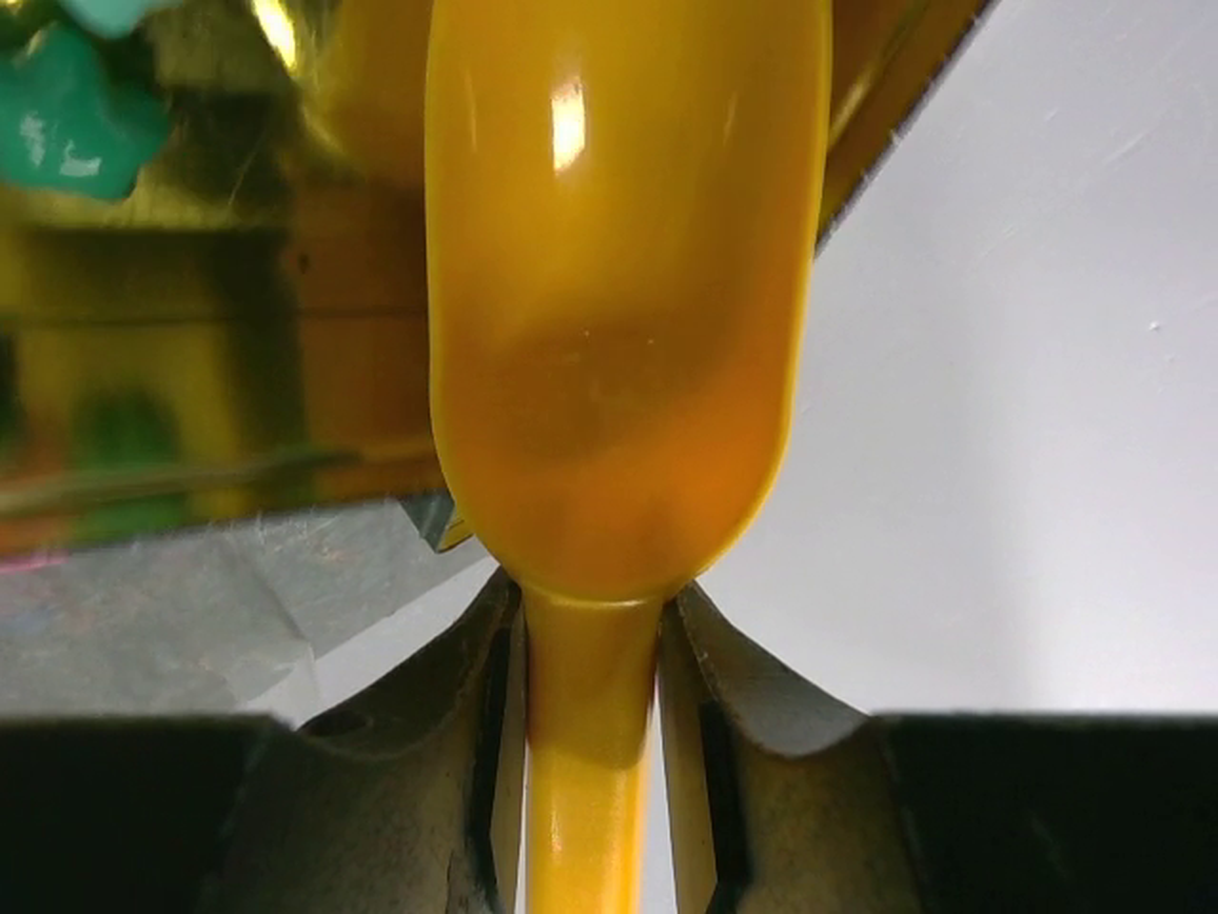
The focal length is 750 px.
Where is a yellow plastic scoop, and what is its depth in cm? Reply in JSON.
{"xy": [628, 147], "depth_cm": 10.1}
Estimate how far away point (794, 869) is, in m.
0.06
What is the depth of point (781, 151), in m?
0.10
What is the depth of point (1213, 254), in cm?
38.6
